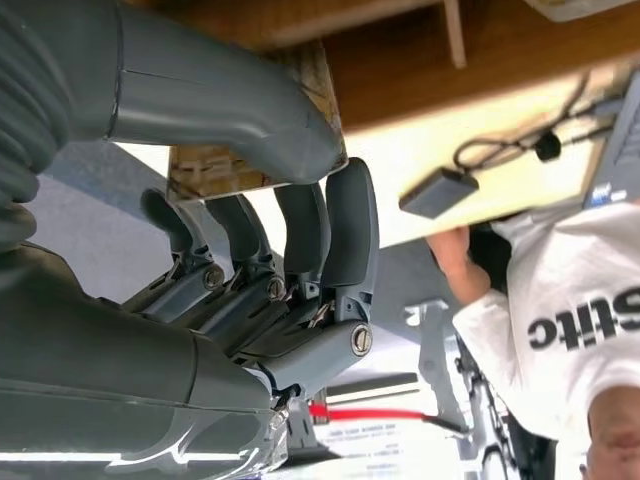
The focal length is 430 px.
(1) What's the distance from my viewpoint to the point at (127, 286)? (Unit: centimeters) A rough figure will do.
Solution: 240 centimeters
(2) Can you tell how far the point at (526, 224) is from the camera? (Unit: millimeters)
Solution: 997 millimeters
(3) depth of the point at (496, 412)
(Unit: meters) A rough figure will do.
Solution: 1.75 meters
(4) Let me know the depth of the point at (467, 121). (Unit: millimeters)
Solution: 377 millimeters
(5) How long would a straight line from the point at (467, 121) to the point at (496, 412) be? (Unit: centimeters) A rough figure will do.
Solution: 171 centimeters
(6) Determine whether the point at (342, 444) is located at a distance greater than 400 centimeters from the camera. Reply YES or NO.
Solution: YES
